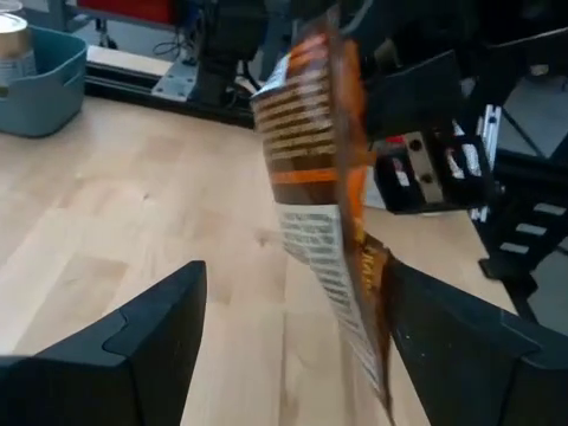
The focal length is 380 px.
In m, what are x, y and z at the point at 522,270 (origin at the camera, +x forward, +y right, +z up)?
(0.433, 0.259, -0.063)

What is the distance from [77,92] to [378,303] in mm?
486

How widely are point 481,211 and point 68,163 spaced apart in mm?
500

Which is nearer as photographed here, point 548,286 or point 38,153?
point 38,153

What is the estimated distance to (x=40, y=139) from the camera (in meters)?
0.428

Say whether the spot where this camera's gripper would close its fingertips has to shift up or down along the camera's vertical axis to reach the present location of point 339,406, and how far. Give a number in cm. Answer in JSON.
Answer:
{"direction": "down", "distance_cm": 11.8}

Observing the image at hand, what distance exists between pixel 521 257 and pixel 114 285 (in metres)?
0.648

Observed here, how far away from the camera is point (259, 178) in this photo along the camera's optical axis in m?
0.465

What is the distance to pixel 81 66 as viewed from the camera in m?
0.451

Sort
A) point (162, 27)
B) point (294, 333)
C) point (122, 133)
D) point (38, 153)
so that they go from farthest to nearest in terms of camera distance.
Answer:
point (162, 27) → point (122, 133) → point (38, 153) → point (294, 333)

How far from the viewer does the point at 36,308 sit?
27.3cm

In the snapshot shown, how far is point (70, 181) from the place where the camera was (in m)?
0.386

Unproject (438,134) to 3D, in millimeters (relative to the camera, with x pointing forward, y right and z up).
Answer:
(195, 76, 39)

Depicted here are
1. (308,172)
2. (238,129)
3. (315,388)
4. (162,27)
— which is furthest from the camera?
(162,27)

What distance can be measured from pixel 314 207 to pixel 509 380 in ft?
0.191

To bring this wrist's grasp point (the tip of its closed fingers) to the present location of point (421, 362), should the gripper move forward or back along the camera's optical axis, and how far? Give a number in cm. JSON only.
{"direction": "back", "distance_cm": 2.4}

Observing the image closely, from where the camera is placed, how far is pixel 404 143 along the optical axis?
0.705 ft

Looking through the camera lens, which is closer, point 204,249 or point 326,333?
point 326,333

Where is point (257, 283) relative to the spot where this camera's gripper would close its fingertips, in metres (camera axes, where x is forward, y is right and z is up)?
(0.233, -0.026, -0.043)

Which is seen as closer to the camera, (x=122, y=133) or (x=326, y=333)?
(x=326, y=333)

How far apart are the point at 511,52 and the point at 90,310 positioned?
30.8cm

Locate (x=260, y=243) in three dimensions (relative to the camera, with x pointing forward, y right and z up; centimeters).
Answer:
(38.2, -2.4, -3.0)

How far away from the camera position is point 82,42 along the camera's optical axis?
464mm

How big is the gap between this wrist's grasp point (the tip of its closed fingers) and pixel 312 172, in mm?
32

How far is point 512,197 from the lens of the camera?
604mm

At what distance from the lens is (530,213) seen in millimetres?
613

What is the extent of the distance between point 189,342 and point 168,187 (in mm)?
349
